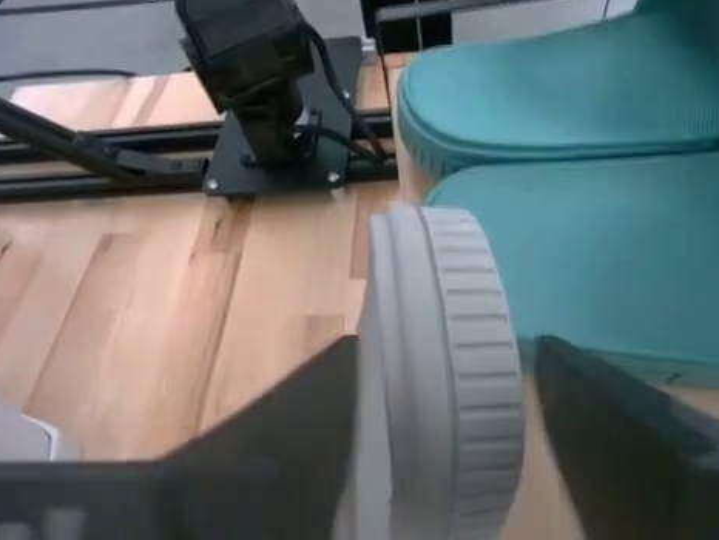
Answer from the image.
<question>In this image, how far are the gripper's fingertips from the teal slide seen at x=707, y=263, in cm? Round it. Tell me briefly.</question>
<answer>Roughly 12 centimeters.</answer>
